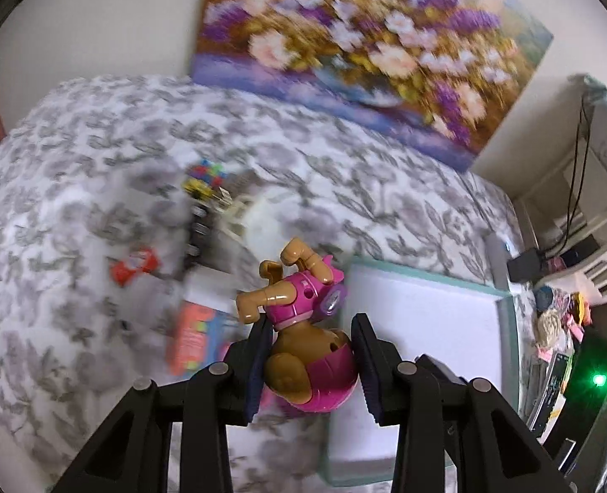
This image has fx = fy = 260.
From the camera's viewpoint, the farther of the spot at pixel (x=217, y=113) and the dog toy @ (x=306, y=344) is the spot at pixel (x=217, y=113).
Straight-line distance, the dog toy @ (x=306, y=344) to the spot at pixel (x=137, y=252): 0.232 m.
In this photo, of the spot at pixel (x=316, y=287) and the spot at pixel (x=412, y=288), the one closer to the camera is the spot at pixel (x=316, y=287).
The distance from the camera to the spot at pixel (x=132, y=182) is 0.272 m.
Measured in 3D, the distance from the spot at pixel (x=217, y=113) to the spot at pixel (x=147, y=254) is 0.266 m.
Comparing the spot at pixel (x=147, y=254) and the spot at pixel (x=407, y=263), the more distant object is the spot at pixel (x=407, y=263).
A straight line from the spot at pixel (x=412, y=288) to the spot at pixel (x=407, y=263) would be 0.036 m long.
